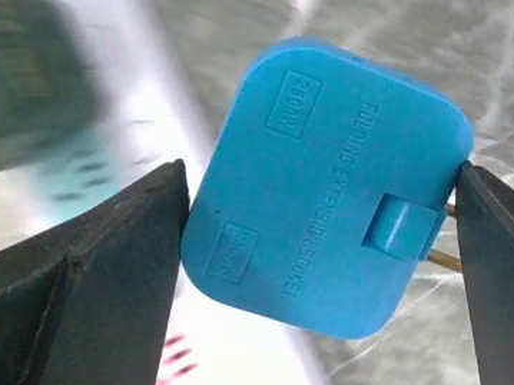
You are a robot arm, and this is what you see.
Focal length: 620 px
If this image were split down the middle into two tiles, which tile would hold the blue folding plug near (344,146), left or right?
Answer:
right
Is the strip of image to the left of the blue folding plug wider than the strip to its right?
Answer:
yes
